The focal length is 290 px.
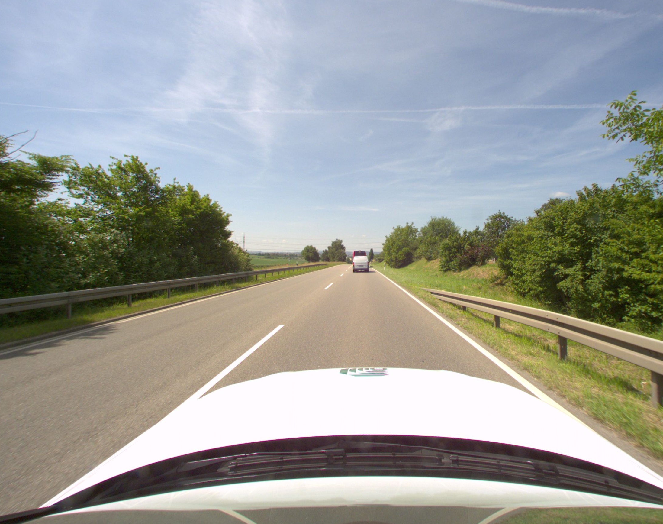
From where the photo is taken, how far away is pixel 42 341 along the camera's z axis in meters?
6.38

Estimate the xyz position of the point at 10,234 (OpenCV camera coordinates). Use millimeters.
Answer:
(-9566, -833, 9821)

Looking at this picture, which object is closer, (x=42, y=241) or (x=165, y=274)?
(x=42, y=241)

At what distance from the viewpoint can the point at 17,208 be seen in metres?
10.7

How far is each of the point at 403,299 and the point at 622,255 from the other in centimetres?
625

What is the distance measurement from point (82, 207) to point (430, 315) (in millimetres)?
15746

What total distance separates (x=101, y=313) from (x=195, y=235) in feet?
37.2

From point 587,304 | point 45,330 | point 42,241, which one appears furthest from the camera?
point 42,241

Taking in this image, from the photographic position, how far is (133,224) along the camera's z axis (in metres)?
15.6

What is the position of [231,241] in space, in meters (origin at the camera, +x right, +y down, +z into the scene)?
(-8.68, -1.77, 27.10)

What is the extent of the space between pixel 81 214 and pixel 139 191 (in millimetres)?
3195

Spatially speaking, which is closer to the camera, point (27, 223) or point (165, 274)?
point (27, 223)

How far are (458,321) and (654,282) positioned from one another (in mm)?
4640

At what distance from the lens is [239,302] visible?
11139mm

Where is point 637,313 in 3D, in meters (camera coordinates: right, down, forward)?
(7.55, 1.27, 6.52)

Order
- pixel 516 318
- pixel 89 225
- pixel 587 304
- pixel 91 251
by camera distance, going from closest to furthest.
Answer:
pixel 516 318 → pixel 587 304 → pixel 91 251 → pixel 89 225

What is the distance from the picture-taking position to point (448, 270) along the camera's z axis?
23.8 metres

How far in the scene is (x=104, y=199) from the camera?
1384 centimetres

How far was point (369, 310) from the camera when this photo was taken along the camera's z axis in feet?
27.5

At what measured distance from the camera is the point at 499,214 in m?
44.4

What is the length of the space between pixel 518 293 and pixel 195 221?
18148mm

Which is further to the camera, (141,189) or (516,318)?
(141,189)

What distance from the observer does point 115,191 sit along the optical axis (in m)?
15.6
